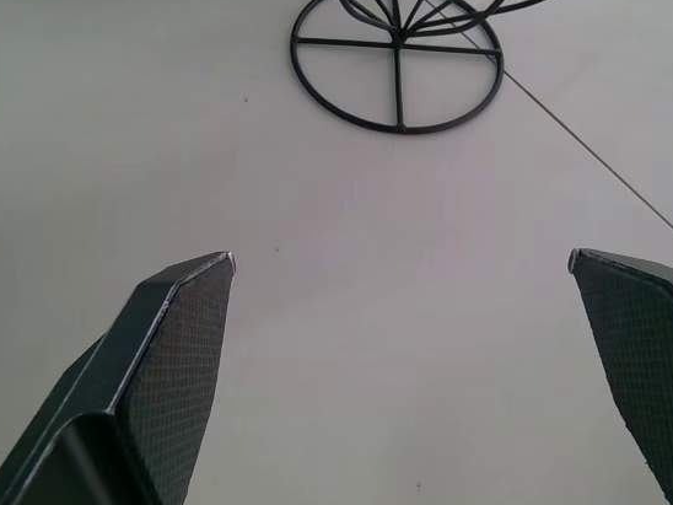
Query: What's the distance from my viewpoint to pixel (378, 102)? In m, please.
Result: Roughly 0.266 m
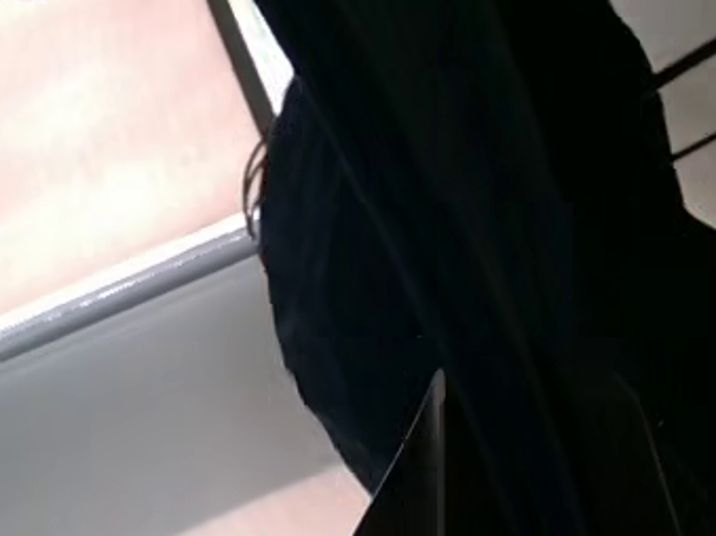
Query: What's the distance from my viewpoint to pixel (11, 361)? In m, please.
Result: Roughly 1.060 m
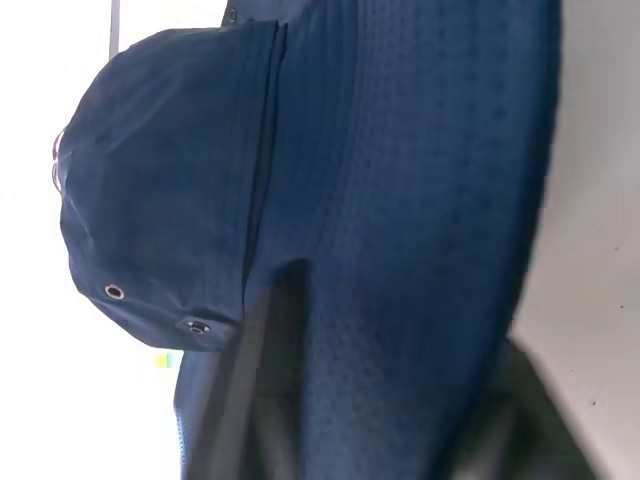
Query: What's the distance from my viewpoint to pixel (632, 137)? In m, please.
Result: Roughly 0.126 m
